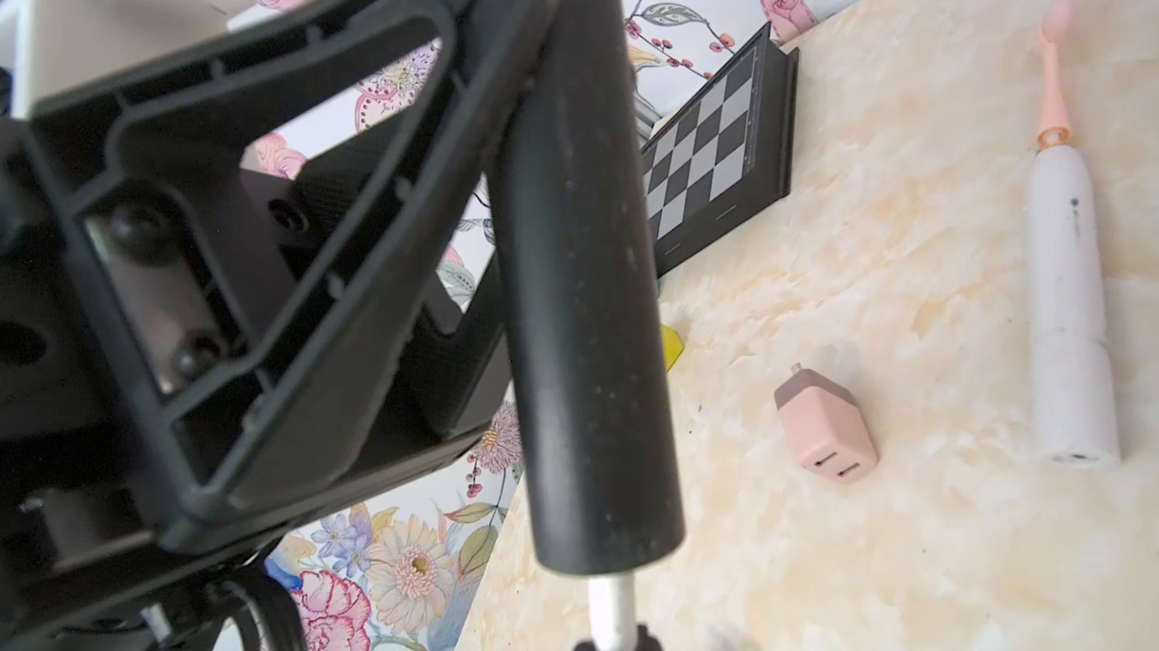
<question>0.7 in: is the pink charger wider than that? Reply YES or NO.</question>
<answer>YES</answer>
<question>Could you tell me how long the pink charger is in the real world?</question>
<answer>2.3 in</answer>
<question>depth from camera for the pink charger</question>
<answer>10.5 in</answer>
